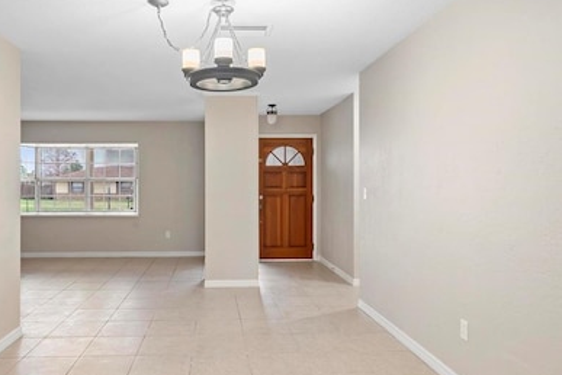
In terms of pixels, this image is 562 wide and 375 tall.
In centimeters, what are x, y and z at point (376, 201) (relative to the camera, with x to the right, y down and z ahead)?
(88, 13, 470)

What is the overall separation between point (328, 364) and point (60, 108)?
18.0 ft

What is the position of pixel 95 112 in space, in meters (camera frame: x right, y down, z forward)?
(-2.90, -1.16, 7.36)

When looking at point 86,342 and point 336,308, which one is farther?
point 336,308

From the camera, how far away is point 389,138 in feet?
14.3

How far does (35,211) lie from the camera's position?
8.17 meters

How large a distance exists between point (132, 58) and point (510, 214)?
3.29m

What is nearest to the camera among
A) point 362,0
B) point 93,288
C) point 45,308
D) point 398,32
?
point 362,0

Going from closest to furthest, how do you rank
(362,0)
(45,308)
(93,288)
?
(362,0) < (45,308) < (93,288)

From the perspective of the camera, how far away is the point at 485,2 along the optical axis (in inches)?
113

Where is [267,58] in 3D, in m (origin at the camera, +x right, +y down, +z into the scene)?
(-0.13, -1.16, 4.48)

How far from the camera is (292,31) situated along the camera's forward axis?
3.69 meters

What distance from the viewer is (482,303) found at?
9.48ft

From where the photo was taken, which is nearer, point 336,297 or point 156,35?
point 156,35

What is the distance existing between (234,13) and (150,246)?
5.98m

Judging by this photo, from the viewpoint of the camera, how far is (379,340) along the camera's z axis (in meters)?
4.07

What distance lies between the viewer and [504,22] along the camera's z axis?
2698mm

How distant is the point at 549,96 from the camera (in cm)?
236

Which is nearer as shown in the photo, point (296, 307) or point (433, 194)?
point (433, 194)

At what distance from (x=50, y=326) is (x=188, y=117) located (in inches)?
179

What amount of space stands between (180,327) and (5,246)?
1.64 meters

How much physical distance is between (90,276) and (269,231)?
2.98 metres

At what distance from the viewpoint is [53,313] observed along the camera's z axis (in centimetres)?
468
